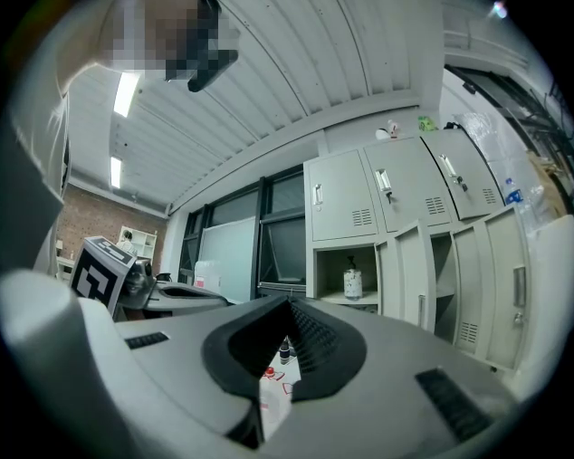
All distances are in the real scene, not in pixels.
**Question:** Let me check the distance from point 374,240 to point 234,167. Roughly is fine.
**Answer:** Just about 2.0 meters.

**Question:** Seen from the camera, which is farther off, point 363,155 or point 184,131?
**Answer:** point 184,131

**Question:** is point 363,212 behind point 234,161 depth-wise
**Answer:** Nope.

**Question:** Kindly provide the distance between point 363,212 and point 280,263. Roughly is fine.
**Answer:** It's about 1.3 meters.

